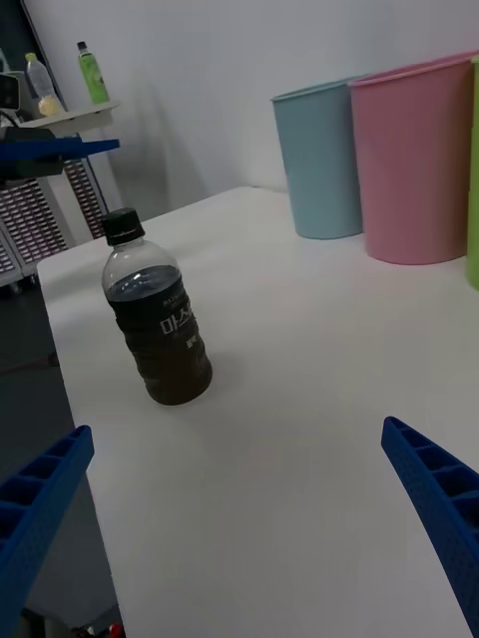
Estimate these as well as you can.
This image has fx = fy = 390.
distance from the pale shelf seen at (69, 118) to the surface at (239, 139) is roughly 660 millimeters
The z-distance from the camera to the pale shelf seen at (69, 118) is 1317 millimeters.
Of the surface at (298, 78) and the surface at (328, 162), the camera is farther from the surface at (298, 78).
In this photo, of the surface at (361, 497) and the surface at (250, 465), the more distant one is the surface at (250, 465).
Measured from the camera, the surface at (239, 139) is 1056 millimeters away.
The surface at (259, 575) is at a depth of 229 millimeters.
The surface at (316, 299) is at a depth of 492 millimeters.
